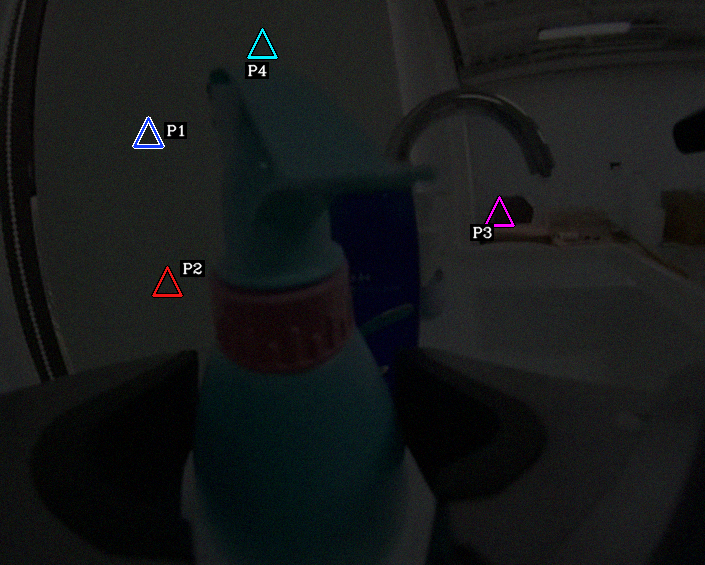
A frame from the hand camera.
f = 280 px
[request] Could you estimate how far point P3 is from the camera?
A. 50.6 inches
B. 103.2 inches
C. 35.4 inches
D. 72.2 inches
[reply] B. 103.2 inches
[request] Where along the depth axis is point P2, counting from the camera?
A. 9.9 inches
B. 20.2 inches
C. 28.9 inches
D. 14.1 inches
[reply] A. 9.9 inches
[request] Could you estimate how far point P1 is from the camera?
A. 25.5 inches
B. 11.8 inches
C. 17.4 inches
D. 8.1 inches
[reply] D. 8.1 inches
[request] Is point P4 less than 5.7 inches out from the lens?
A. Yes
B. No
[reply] B. No
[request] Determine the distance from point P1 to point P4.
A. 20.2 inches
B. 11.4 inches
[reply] B. 11.4 inches
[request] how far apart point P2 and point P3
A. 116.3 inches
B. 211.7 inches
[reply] A. 116.3 inches
